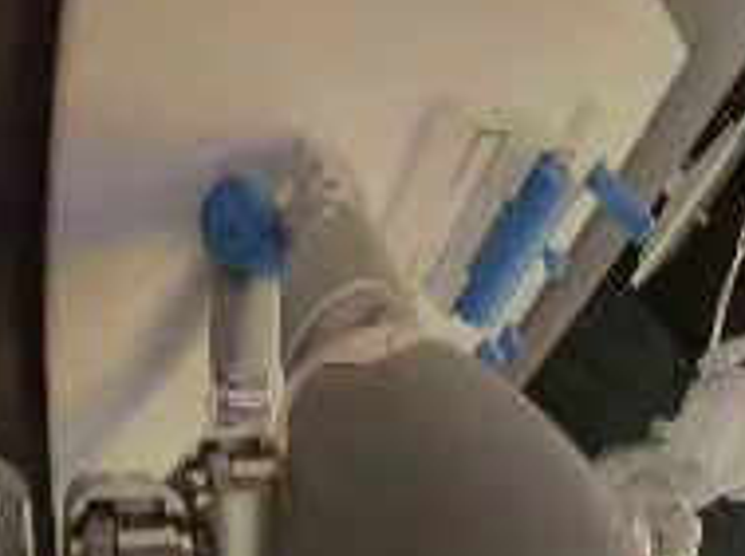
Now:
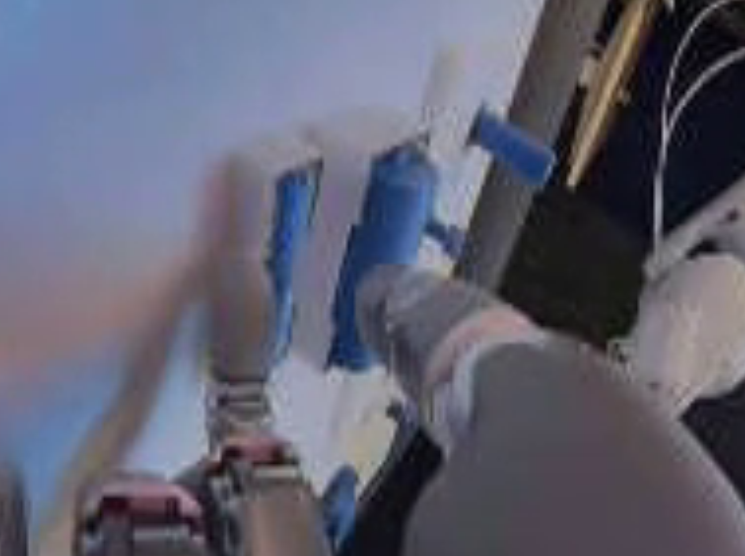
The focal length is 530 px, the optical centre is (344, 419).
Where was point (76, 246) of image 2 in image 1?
[335, 98]
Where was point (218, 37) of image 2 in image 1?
[464, 0]
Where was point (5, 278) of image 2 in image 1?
[290, 89]
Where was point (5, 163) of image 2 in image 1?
[326, 3]
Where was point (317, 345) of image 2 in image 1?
[447, 293]
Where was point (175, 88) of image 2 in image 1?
[430, 21]
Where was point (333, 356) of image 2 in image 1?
[459, 307]
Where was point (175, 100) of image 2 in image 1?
[426, 30]
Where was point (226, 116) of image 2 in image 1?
[448, 62]
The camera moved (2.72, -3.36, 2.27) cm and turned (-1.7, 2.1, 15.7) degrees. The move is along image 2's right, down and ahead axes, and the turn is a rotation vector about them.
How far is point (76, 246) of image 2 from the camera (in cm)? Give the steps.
Same point in image 1: (335, 98)
Lens distortion: too large to triangulate
Depth by eye ≈ 8.9 cm
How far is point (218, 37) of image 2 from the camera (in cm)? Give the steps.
Same point in image 1: (464, 0)
Lens distortion: too large to triangulate
Depth by eye ≈ 9.5 cm
